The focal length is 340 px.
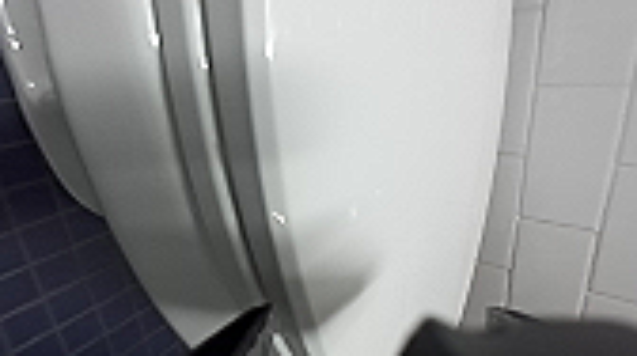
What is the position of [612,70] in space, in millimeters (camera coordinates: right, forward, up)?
(299, 339, 118)

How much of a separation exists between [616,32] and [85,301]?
723 mm

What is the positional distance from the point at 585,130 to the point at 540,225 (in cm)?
12.1

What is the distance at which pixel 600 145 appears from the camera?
36.1 centimetres

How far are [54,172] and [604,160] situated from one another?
658 mm

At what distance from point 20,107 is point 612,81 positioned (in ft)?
2.177

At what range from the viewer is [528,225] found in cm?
42.5

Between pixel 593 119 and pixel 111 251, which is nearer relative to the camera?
pixel 593 119

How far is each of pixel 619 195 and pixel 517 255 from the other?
13.1 cm

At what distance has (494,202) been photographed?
17.51 inches

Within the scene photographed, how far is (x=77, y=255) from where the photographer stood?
0.480 meters

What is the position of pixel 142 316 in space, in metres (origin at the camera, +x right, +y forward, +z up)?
(-0.286, 0.563, -0.215)

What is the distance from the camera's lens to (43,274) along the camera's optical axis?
45.1 cm

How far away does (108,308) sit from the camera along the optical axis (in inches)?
20.44

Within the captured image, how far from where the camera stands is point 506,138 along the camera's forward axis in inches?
16.37

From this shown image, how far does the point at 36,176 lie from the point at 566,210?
0.656 metres

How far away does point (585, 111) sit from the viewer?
0.361 m

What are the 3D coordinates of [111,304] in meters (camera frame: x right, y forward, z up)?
(-0.313, 0.524, -0.182)

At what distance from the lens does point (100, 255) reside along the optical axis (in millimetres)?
504

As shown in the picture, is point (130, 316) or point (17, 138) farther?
point (130, 316)

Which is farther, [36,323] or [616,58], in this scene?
[36,323]
